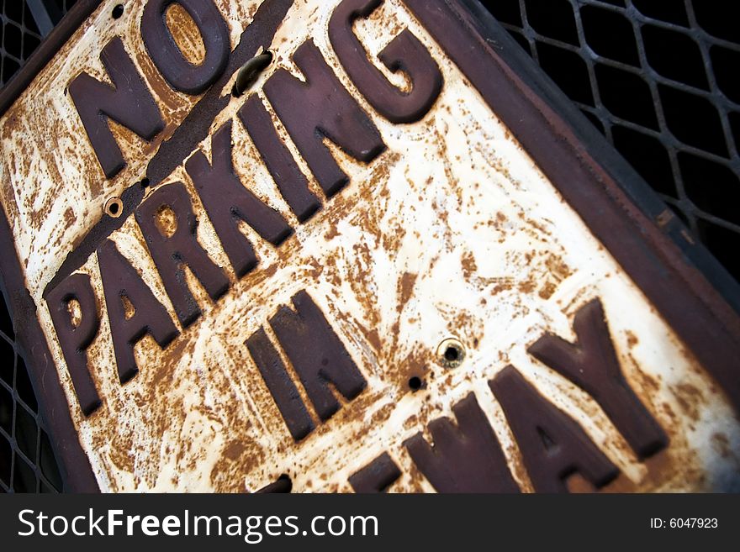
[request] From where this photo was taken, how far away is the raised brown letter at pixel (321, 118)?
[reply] 20.0 inches
